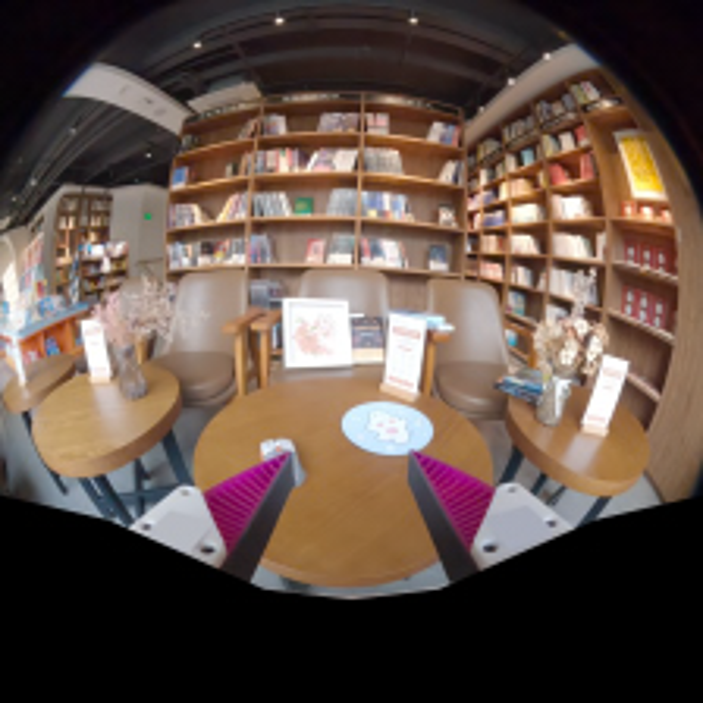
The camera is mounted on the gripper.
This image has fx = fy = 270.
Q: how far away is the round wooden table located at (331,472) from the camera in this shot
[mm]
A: 439 mm
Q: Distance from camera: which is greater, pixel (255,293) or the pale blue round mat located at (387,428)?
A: Pixel (255,293)
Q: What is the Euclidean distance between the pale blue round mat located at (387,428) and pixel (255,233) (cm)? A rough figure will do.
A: 210 cm
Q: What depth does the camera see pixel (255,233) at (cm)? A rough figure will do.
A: 208 cm
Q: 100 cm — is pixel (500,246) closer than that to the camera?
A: No
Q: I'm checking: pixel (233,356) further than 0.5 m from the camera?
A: Yes
